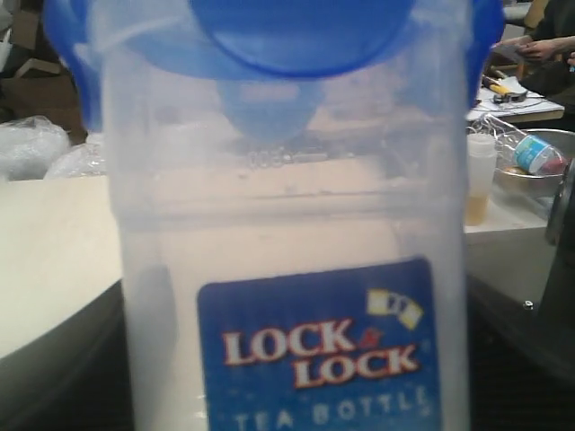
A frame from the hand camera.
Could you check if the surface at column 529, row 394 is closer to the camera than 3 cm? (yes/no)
No

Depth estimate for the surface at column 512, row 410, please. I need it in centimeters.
Close to 7.2 cm.

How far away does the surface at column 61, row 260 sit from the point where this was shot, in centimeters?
It's about 59.7 cm away.

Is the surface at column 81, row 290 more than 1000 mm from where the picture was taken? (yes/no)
No

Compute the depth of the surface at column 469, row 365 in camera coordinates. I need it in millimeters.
Somewhere near 88 mm.

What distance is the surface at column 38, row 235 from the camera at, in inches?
25.7 in, roughly.

